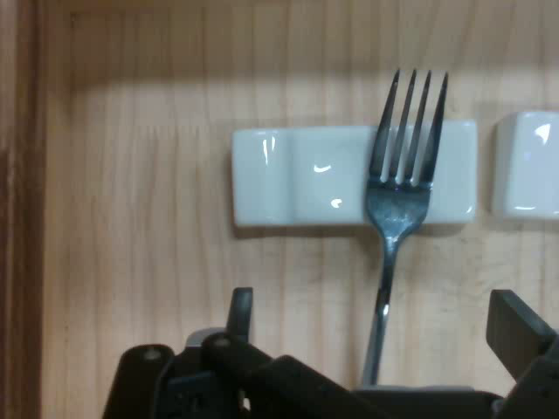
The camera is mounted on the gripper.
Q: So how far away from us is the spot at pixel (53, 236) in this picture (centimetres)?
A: About 27 cm
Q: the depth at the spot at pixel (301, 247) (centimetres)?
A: About 26 cm
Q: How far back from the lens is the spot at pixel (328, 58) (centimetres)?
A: About 26 cm
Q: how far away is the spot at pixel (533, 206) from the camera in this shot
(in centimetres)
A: About 23 cm
